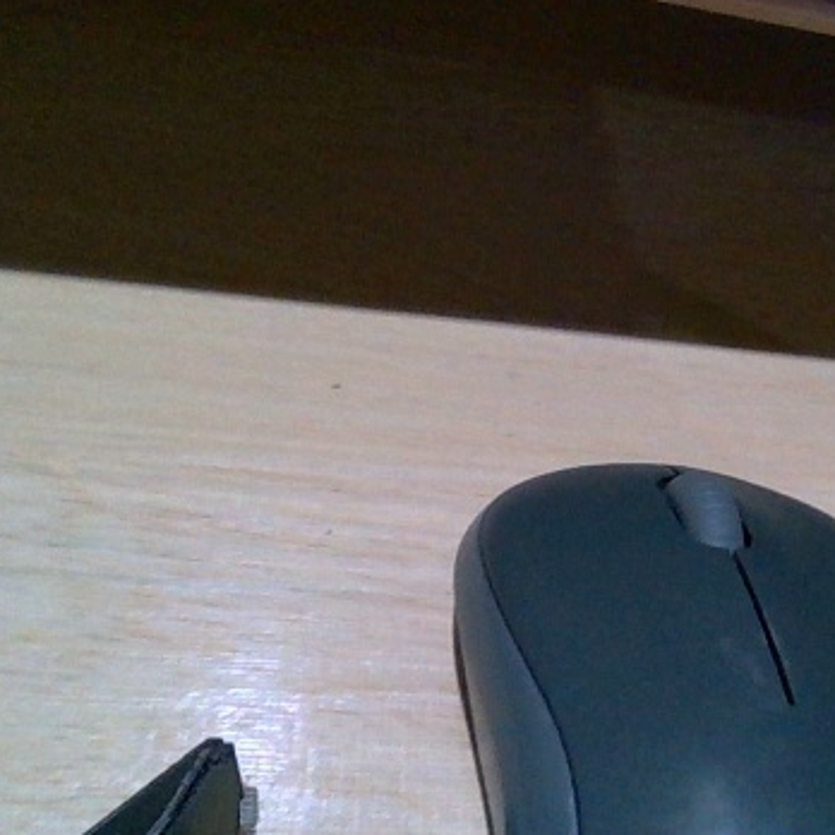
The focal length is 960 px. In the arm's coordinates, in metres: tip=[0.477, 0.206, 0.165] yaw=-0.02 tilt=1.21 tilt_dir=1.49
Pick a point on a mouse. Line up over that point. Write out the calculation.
Mouse: pixel (735, 817)
Where the gripper would land: (617, 777)
Offset right in the picture ≈ 0.008 m
Offset up in the picture ≈ -0.008 m
Picture right, in the arm's axes = (cos(yaw), sin(yaw)) = (cos(-0.02), sin(-0.02)) = (1.000, -0.020)
Picture up, in the arm's axes = (-sin(yaw), cos(yaw)) = (0.020, 1.000)
Move = offset right × picture right + offset up × picture up = 0.008 × (1.000, -0.020) + (-0.008) × (0.020, 1.000) = (0.008, -0.008) m
Target = tip + move = (0.477, 0.206) + (0.008, -0.008) = (0.485, 0.198) m
Distance to move = √(0.008² + (-0.008)²) = 0.011 m
Lined up before the move (within 0.02 m)? 0.011 < 0.02, so yes
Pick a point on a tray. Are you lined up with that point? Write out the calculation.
Tray: pixel (65, 457)
Where the gripper would land: (617, 777)
Offset right in the picture ≈ -0.075 m
Offset up in the picture ≈ 0.051 m
Picture right, in the arm's axes = (cos(yaw), sin(yaw)) = (cos(-0.02), sin(-0.02)) = (1.000, -0.020)
Picture up, in the arm's axes = (-sin(yaw), cos(yaw)) = (0.020, 1.000)
Move = offset right × picture right + offset up × picture up = -0.075 × (1.000, -0.020) + 0.051 × (0.020, 1.000) = (-0.074, 0.052) m
Target = tip + move = (0.477, 0.206) + (-0.074, 0.052) = (0.403, 0.258) m
Distance to move = √((-0.074)² + 0.052²) = 0.090 m
Lined up (within 0.02 m)? 0.090 ≥ 0.02, so no
